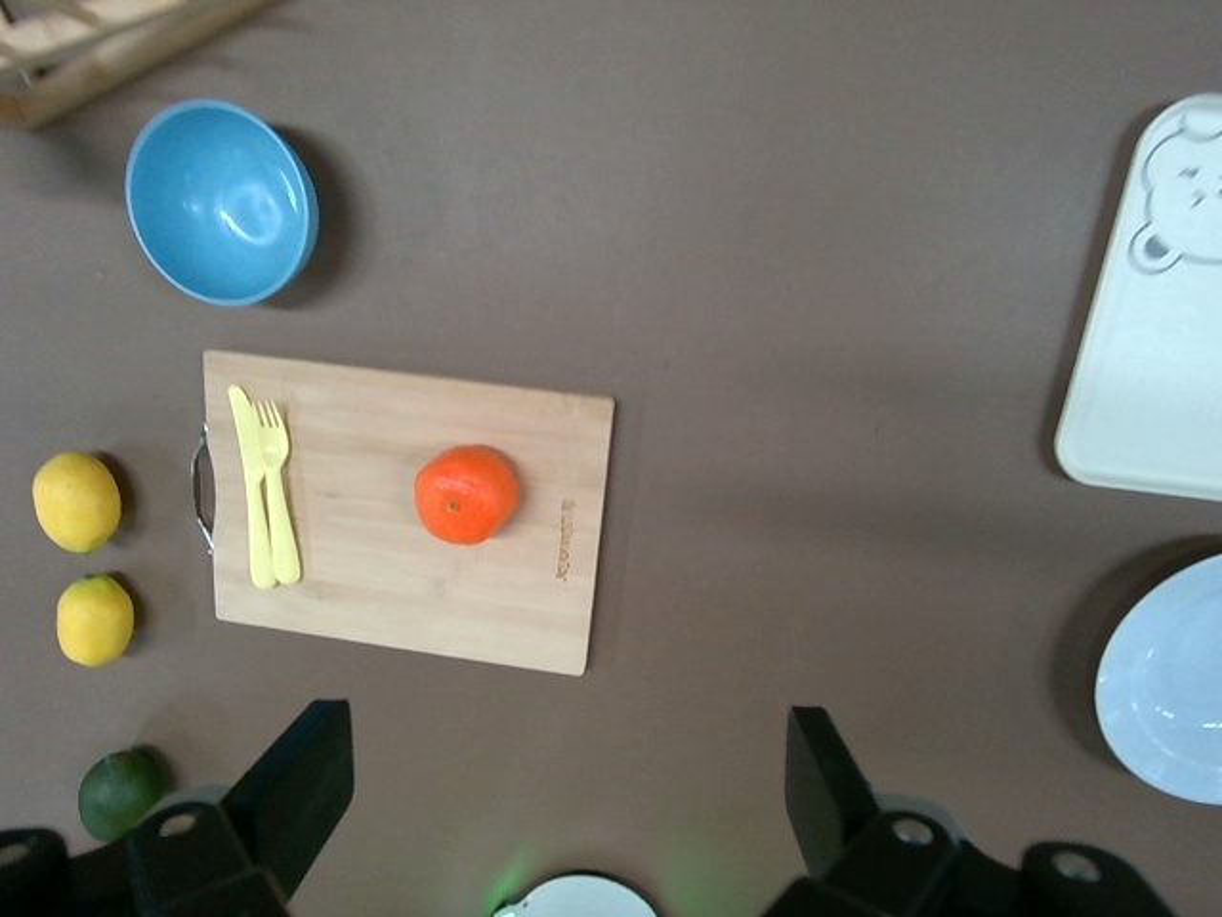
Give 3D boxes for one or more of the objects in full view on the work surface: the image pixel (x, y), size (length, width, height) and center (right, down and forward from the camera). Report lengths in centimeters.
1. blue bowl: [218, 203]; [12.9, 12.6, 4.9]; [-27.9, -18.3, 54.4] cm

